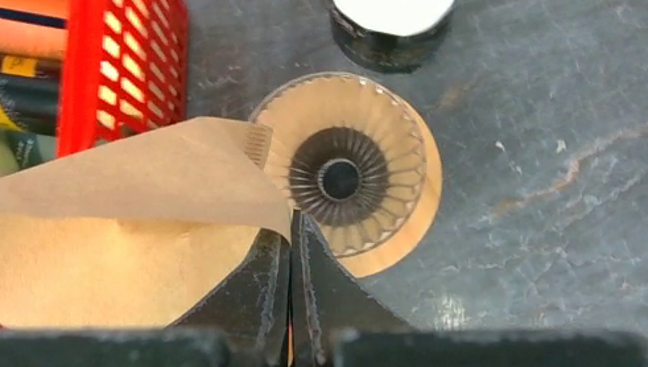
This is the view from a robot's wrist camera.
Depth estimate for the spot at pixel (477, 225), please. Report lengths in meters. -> That's 0.467 metres.
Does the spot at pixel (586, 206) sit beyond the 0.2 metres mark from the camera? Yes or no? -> yes
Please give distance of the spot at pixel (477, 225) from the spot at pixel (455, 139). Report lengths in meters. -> My estimate is 0.072 metres.
